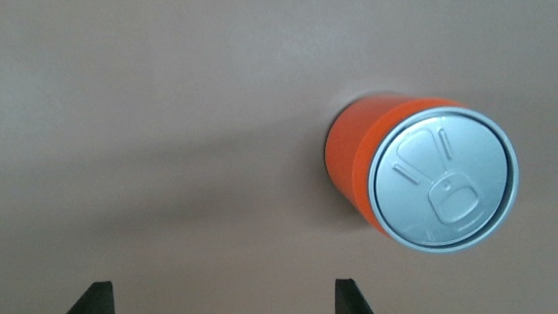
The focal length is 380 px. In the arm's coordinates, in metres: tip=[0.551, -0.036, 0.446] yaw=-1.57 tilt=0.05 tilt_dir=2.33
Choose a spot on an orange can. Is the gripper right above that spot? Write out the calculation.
Orange can: at (425, 166)
Going straight down, the gripper lands at: (249, 144)
Error right in the picture ~ 0.196 m
Error up in the picture ~ 0.001 m
Picture right, in the arm's axes = (cos(yaw), sin(yaw)) = (cos(-1.57), sin(-1.57)) = (0.001, -1.000)
Picture up, in the arm's axes = (-sin(yaw), cos(yaw)) = (1.000, 0.001)
Move = error right * picture right + error up * picture up = 0.196 * (0.001, -1.000) + 0.001 * (1.000, 0.001) = (0.001, -0.196) m
Target = tip + move = (0.551, -0.036) + (0.001, -0.196) = (0.552, -0.232) m
Length of the move = sqrt(0.001**2 + (-0.196)**2) = 0.196 m
Lined up (within 0.02 m)? 0.196 >= 0.02, so no
